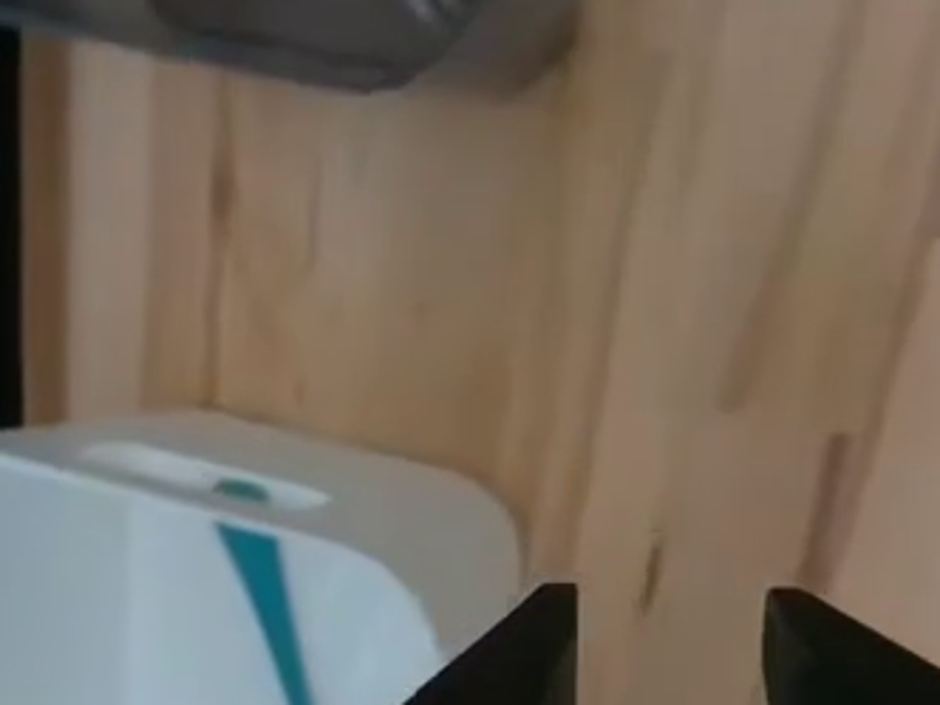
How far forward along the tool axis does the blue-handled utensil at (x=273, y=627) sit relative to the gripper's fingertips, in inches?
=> 5.9
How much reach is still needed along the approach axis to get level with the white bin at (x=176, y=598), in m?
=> 0.156
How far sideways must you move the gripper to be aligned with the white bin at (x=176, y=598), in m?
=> 0.143 to the left
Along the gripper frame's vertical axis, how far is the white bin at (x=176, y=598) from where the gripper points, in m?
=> 0.076 down
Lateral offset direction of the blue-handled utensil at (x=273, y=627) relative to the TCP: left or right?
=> left
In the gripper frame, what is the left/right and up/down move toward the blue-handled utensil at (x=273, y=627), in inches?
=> 4.4 to the left; 3.2 down
